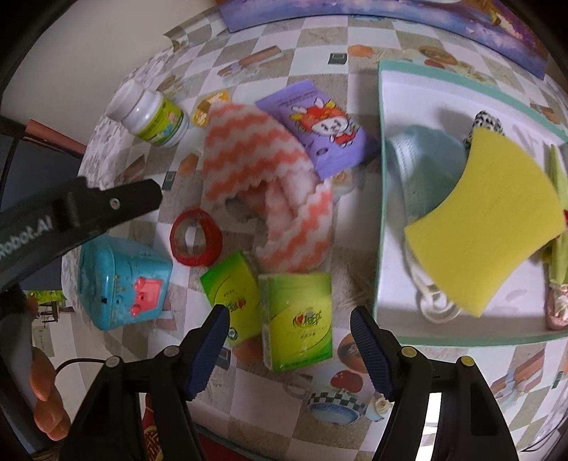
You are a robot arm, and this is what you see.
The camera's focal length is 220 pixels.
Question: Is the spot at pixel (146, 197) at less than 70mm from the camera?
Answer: No.

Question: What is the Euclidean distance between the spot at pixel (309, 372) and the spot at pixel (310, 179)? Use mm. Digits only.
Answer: 150

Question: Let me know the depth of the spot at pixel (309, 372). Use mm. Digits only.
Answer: 158

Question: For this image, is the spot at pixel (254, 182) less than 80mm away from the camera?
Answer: No.

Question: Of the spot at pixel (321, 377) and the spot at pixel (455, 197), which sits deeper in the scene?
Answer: spot at pixel (321, 377)

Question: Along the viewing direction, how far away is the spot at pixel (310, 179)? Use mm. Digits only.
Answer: 146

